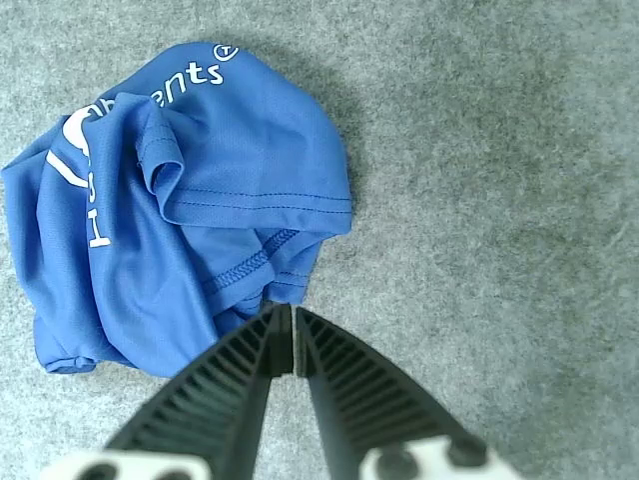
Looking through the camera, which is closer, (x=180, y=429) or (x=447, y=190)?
(x=180, y=429)

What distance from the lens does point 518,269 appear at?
24.8 centimetres

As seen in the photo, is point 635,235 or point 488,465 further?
point 635,235

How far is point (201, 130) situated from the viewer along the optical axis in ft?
0.67

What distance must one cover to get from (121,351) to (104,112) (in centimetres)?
12.1

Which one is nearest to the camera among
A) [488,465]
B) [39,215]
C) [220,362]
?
[488,465]

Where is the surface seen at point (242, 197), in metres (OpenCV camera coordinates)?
(-0.035, -0.020, 0.210)

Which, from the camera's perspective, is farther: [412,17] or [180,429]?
[412,17]

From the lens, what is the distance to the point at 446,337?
0.840 ft

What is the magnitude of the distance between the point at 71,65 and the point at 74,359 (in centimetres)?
16.6

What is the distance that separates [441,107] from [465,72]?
0.84 inches

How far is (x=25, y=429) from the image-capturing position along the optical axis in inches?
11.42

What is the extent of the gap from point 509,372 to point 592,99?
0.15m

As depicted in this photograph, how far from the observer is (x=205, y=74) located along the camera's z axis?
0.703 feet

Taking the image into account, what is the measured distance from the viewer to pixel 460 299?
0.25m

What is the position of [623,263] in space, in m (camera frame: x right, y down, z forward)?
(0.164, 0.012, 0.242)

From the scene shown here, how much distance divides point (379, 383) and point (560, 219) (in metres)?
0.19

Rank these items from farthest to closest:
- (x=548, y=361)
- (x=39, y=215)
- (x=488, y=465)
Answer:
(x=548, y=361) > (x=39, y=215) > (x=488, y=465)

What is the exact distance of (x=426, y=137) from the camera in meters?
0.24

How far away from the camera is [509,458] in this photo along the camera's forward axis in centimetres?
26.0

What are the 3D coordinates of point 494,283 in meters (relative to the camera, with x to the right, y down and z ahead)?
(0.098, 0.024, 0.250)

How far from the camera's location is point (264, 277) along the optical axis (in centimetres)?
23.1

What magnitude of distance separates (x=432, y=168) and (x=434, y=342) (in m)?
0.10
